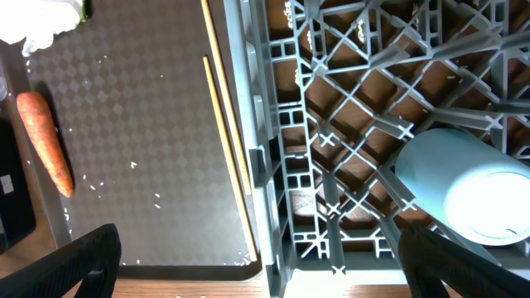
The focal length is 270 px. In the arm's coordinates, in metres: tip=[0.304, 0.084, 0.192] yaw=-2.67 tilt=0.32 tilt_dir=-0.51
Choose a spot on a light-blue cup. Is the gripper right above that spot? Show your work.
Light-blue cup: at (472, 194)
Where the gripper would land: (296, 151)
Error right in the image ≈ 0.117 m
Error up in the image ≈ -0.007 m
Image right, in the arm's axes = (cos(yaw), sin(yaw)) = (cos(-2.67), sin(-2.67)) = (-0.891, -0.454)
Image up, in the arm's axes = (-sin(yaw), cos(yaw)) = (0.454, -0.891)
Move = error right × image right + error up × image up = 0.117 × (-0.891, -0.454) + (-0.007) × (0.454, -0.891) = (-0.107, -0.047) m
New position = tip + move = (0.304, 0.084) + (-0.107, -0.047) = (0.197, 0.037) m
Distance to move = √((-0.107)² + (-0.047)²) = 0.117 m
Lined up (within 0.02 m)? 0.117 ≥ 0.02, so no
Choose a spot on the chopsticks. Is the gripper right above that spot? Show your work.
Chopsticks: at (221, 126)
Where the gripper would land: (296, 151)
Error right in the image ≈ -0.083 m
Error up in the image ≈ 0.024 m
Image right, in the arm's axes = (cos(yaw), sin(yaw)) = (cos(-2.67), sin(-2.67)) = (-0.891, -0.454)
Image up, in the arm's axes = (-sin(yaw), cos(yaw)) = (0.454, -0.891)
Move = error right × image right + error up × image up = -0.083 × (-0.891, -0.454) + 0.024 × (0.454, -0.891) = (0.085, 0.016) m
New position = tip + move = (0.304, 0.084) + (0.085, 0.016) = (0.389, 0.100) m
Distance to move = √(0.085² + 0.016²) = 0.086 m
Lined up (within 0.02 m)? 0.086 ≥ 0.02, so no
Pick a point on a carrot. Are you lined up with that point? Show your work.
Carrot: at (45, 136)
Where the gripper would land: (296, 151)
Error right in the image ≈ -0.301 m
Error up in the image ≈ 0.009 m
Image right, in the arm's axes = (cos(yaw), sin(yaw)) = (cos(-2.67), sin(-2.67)) = (-0.891, -0.454)
Image up, in the arm's axes = (-sin(yaw), cos(yaw)) = (0.454, -0.891)
Move = error right × image right + error up × image up = -0.301 × (-0.891, -0.454) + 0.009 × (0.454, -0.891) = (0.272, 0.129) m
New position = tip + move = (0.304, 0.084) + (0.272, 0.129) = (0.576, 0.213) m
Distance to move = √(0.272² + 0.129²) = 0.301 m
Lined up (within 0.02 m)? 0.301 ≥ 0.02, so no
